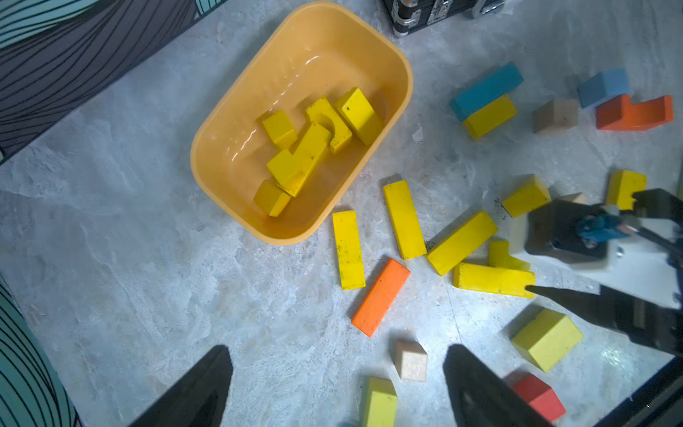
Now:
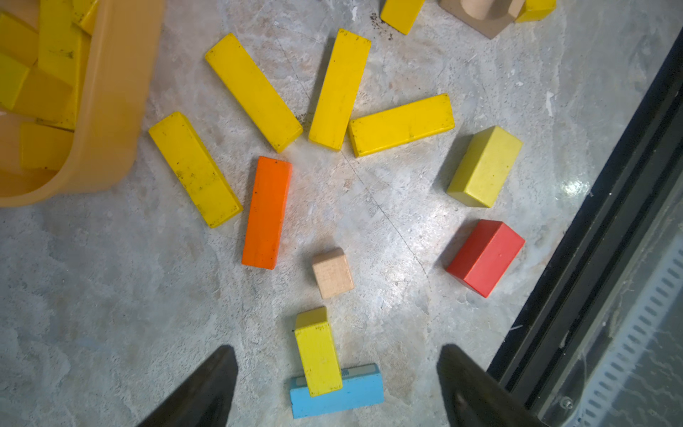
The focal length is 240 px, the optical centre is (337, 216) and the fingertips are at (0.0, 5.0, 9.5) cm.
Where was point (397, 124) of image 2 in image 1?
[492, 279]
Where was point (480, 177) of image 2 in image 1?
[543, 346]
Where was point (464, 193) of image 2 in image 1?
[527, 352]
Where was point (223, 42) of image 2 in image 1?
[399, 183]
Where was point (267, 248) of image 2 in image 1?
[373, 320]
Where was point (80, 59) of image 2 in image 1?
[316, 162]
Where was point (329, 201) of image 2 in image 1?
[423, 306]
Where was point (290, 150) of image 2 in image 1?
[410, 260]
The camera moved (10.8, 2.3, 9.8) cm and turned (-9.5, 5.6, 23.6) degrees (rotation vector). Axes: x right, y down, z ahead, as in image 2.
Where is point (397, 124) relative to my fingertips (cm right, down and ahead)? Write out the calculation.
Match in image 1: (492, 279)
Lens distortion: small
Corrected for the turn = (492, 279) rotated by (9.5, -5.6, -23.6) degrees = (464, 179)
Shift in x = 464 − 397 = 67 px
Pixels from centre = 464 − 337 = 127 px
Depth = (focal length × move right − pixels from centre × move ahead) / shift = (240 × 10.8 − 127 × 9.8) / 67 = (2592 − 1244.6) / 67 = 1347.4 / 67 = 20.1 cm
Right of the camera ≈ 5.0 cm
Down from the camera ≈ -7.2 cm
Offset = (right, down, depth) − fingertips = (5.0, -7.2, 20.1) − (0.0, 5.0, 9.5) = (5.0, -12.2, 10.6) cm
Would the fingertips close on that exact spot? no
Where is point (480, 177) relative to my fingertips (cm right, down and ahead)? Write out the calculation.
Match in image 1: (543, 346)
Lens distortion: small
Corrected for the turn = (543, 346) rotated by (9.5, -5.6, -23.6) degrees = (521, 216)
Shift in x = 521 − 480 = 41 px
Pixels from centre = 521 − 337 = 184 px
Depth = (focal length × move right − pixels from centre × move ahead) / shift = (240 × 10.8 − 184 × 9.8) / 41 = (2592 − 1803.2) / 41 = 788.8 / 41 = 19.2 cm
Right of the camera ≈ 11.4 cm
Down from the camera ≈ -2.9 cm
Offset = (right, down, depth) − fingertips = (11.4, -2.9, 19.2) − (0.0, 5.0, 9.5) = (11.4, -7.9, 9.7) cm
Would the fingertips close on that exact spot? no
